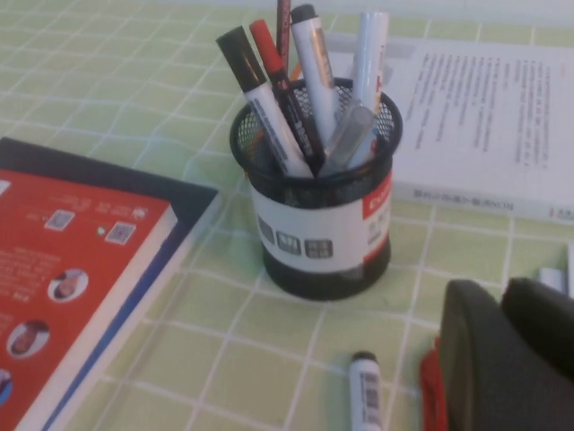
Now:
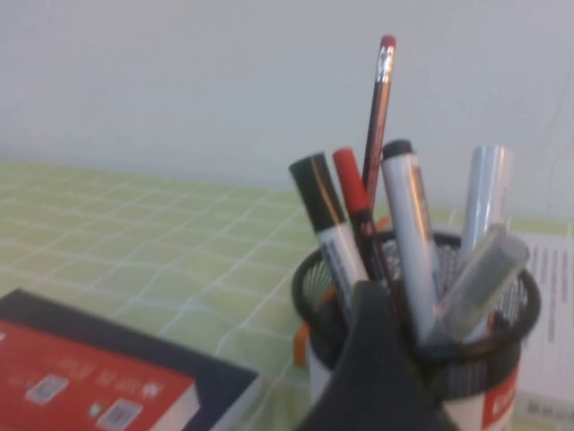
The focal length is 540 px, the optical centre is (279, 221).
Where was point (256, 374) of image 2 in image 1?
[216, 192]
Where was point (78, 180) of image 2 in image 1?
[19, 11]
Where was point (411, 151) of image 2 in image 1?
[313, 15]
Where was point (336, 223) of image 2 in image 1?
[258, 84]
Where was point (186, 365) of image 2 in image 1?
[162, 190]
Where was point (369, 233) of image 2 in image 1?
[285, 88]
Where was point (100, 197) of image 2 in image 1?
[45, 28]
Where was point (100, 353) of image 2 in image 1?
[92, 189]
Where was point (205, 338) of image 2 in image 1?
[173, 165]
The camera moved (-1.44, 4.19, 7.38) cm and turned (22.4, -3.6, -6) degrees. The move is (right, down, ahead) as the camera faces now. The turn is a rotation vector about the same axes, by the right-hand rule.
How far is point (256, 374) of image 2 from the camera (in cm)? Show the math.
In image 1: (216, 192)
Lens distortion: small
Without the rotation = (216, 192) rotated by (-22.4, 3.6, 6) degrees = (240, 404)
Shift in y = 404 − 374 = 30 px
Pixels from centre = 404 − 221 = 183 px
Depth = (focal length × move down − pixels from centre × move ahead) ÷ shift = (540 × 4.19 − 183 × 7.38) ÷ 30 = (2262.6 − 1350.54) ÷ 30 = 912.06 ÷ 30 = 30.4 cm
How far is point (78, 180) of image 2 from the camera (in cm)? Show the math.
In image 1: (19, 11)
Lens distortion: small
Without the rotation = (19, 11) rotated by (-22.4, 3.6, 6) degrees = (88, 213)
Shift in y = 213 − 180 = 33 px
Pixels from centre = 213 − 221 = -8 px
Depth = (focal length × move down − pixels from centre × move ahead) ÷ shift = (540 × 4.19 − (-8) × 7.38) ÷ 33 = (2262.6 − (-59.04)) ÷ 33 = 2321.64 ÷ 33 = 70.4 cm
